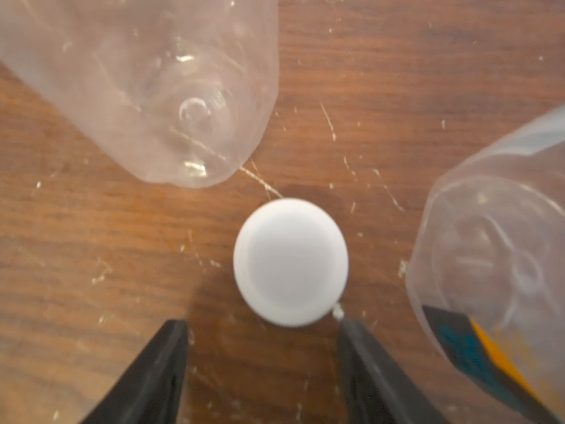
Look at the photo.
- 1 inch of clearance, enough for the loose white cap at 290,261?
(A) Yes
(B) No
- B
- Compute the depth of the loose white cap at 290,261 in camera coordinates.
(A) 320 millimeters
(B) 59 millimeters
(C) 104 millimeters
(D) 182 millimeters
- C
